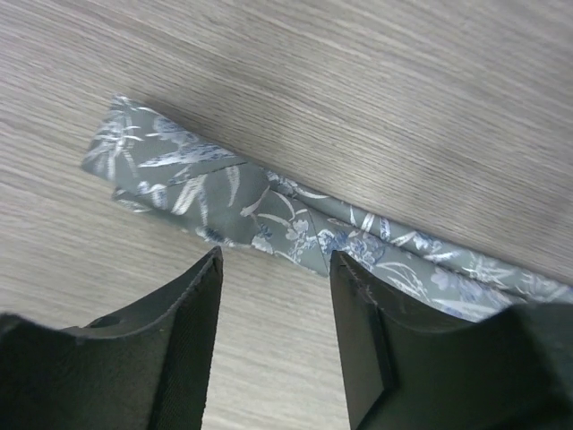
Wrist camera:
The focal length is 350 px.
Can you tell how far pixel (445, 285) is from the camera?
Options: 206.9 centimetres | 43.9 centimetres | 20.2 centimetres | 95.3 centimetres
20.2 centimetres
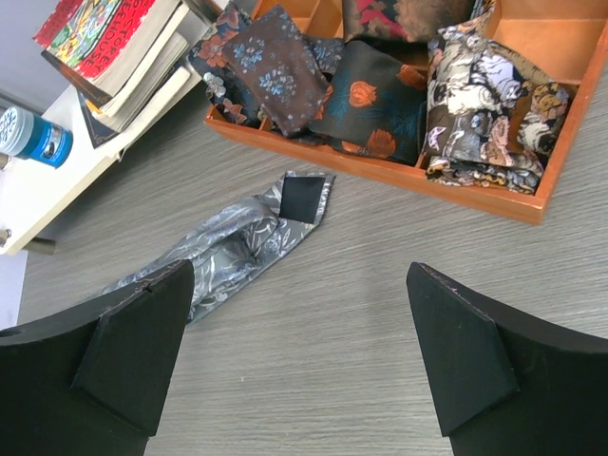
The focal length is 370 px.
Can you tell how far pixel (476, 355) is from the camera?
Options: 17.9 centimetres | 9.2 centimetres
9.2 centimetres
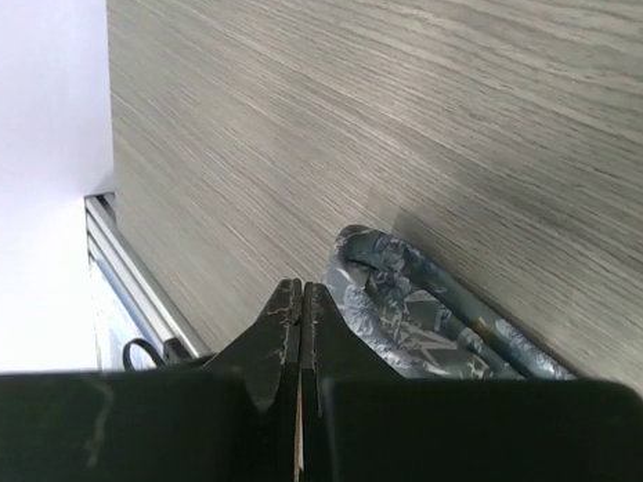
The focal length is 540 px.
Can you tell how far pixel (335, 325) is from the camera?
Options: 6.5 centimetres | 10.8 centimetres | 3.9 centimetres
10.8 centimetres
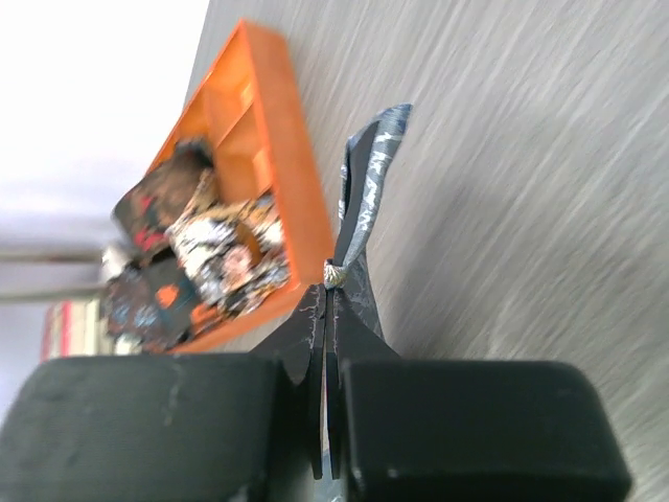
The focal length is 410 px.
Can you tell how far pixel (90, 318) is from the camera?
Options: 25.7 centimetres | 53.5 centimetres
53.5 centimetres
